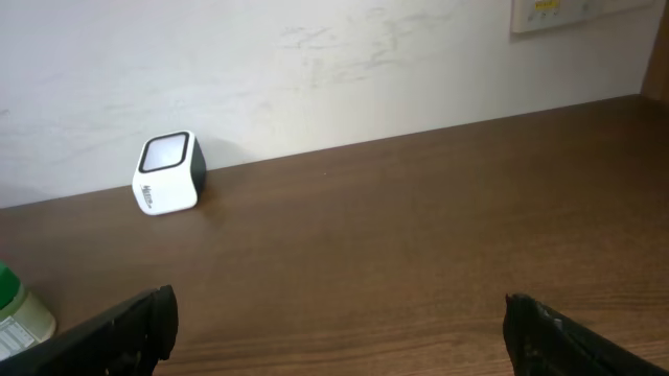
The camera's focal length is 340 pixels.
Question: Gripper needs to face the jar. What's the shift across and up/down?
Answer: 28 centimetres left, then 17 centimetres down.

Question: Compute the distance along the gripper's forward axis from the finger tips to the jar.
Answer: 16 centimetres.

